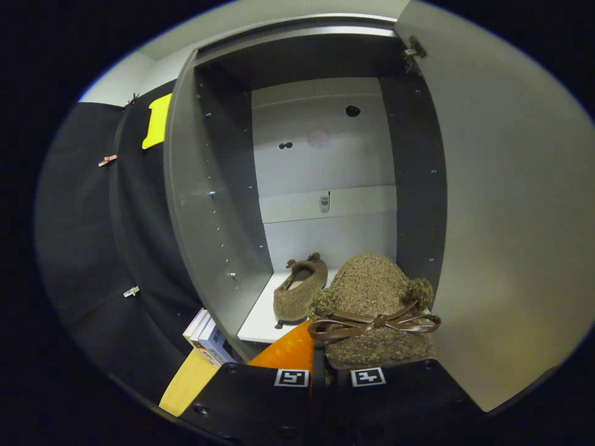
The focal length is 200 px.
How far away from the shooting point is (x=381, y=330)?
8.7 cm

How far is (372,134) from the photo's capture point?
439 millimetres

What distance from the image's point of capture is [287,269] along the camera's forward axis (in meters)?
0.570

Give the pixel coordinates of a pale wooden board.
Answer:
(186, 381)

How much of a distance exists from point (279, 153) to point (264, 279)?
0.361 m

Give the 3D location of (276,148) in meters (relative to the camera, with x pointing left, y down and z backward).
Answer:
(0.060, -0.216, -0.488)

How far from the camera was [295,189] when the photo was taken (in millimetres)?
507

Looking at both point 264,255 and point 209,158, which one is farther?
point 264,255

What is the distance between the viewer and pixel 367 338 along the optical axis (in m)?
0.083

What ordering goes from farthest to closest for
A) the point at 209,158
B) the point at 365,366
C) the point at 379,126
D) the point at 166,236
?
1. the point at 166,236
2. the point at 379,126
3. the point at 209,158
4. the point at 365,366

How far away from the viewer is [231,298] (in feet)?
1.059

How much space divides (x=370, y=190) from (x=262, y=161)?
28.9cm

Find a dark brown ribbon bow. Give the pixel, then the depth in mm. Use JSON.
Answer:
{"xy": [379, 323], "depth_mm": 90}

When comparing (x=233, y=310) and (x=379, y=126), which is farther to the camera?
(x=379, y=126)

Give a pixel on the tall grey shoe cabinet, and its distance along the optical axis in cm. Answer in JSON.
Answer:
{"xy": [211, 204], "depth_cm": 31.8}

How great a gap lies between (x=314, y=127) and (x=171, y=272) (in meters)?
0.796

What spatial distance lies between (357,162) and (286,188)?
0.193 meters

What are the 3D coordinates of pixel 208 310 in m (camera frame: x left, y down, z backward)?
(0.140, 0.147, -0.260)

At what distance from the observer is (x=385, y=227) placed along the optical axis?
496 millimetres

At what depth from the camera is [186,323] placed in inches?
29.77
